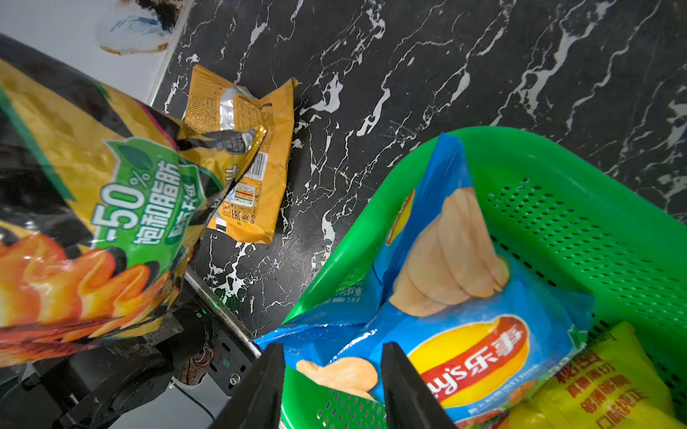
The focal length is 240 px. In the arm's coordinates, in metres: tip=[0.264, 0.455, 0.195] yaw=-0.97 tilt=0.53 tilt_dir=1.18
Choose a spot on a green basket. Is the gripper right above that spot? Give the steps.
Green basket: at (588, 234)
Going straight down, the gripper lands at: (355, 315)
Error right in the picture ≈ 0.135 m
Error up in the picture ≈ 0.040 m
Picture right, in the arm's axes = (cos(yaw), sin(yaw)) = (cos(-0.97), sin(-0.97)) = (0.565, -0.825)
Picture up, in the arm's axes = (-sin(yaw), cos(yaw)) = (0.825, 0.565)
Move = error right * picture right + error up * picture up = 0.135 * (0.565, -0.825) + 0.040 * (0.825, 0.565) = (0.109, -0.089) m
Target = tip + move = (0.264, 0.455) + (0.109, -0.089) = (0.373, 0.366) m
Distance to move = sqrt(0.109^2 + (-0.089)^2) = 0.141 m
Lined up (within 0.02 m)? 0.141 >= 0.02, so no
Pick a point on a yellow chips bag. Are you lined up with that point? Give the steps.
Yellow chips bag: at (223, 106)
Going straight down, the gripper lands at: (355, 315)
Error right in the picture ≈ -0.175 m
Error up in the picture ≈ 0.161 m
Picture right, in the arm's axes = (cos(yaw), sin(yaw)) = (cos(-0.97), sin(-0.97)) = (0.565, -0.825)
Picture up, in the arm's axes = (-sin(yaw), cos(yaw)) = (0.825, 0.565)
Move = error right * picture right + error up * picture up = -0.175 * (0.565, -0.825) + 0.161 * (0.825, 0.565) = (0.034, 0.235) m
Target = tip + move = (0.264, 0.455) + (0.034, 0.235) = (0.298, 0.690) m
Distance to move = sqrt(0.034^2 + 0.235^2) = 0.237 m
Lined up (within 0.02 m)? 0.237 >= 0.02, so no
